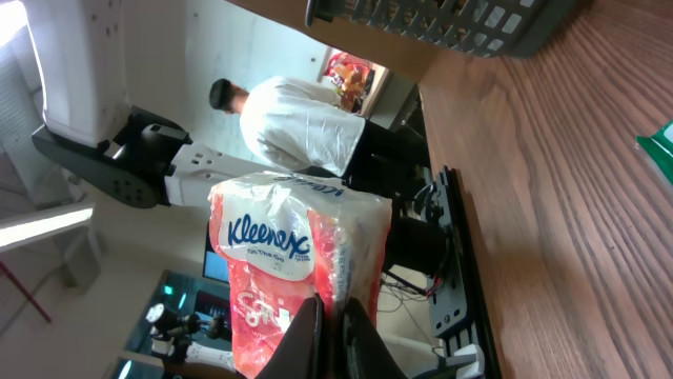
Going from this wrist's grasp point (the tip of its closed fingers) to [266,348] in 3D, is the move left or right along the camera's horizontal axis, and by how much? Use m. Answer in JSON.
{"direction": "left", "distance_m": 0.024}

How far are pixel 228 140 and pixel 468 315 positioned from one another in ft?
10.041

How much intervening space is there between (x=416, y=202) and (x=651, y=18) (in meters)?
0.342

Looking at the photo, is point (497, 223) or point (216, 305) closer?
point (497, 223)

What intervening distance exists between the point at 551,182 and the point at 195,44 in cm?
287.6

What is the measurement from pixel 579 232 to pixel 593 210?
0.81 inches

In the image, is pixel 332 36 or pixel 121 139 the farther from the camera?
pixel 332 36

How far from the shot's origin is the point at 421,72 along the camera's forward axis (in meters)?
0.825

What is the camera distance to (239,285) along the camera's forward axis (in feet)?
0.406

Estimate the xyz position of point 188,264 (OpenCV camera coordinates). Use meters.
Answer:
(-1.708, 0.897, 4.022)

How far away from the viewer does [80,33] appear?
0.252 metres

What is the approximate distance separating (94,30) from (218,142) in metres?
3.076

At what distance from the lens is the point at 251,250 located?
0.117 meters

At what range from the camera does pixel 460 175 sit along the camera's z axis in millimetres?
507

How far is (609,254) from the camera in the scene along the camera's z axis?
0.249 metres

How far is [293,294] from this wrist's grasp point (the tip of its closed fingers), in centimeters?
1.9

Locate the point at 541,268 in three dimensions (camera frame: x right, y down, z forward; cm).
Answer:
(18.8, 7.2, 30.6)

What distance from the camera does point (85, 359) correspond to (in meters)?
3.303

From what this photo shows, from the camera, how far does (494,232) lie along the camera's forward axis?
38.6 cm

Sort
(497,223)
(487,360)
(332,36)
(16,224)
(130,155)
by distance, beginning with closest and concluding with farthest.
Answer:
(487,360) → (130,155) → (497,223) → (332,36) → (16,224)

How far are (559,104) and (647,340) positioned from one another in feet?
0.758

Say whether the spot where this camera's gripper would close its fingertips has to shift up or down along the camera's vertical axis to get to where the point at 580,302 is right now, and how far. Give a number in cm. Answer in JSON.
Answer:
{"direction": "down", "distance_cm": 5.2}

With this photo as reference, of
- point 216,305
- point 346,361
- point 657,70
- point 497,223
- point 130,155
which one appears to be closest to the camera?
point 346,361

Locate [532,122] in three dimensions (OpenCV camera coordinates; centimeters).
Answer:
(22.5, -7.5, 38.2)

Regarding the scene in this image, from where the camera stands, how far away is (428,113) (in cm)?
72.6

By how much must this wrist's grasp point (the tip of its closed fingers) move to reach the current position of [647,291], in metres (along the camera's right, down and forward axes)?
(0.204, 0.031, 0.124)

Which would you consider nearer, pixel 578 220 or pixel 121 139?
pixel 578 220
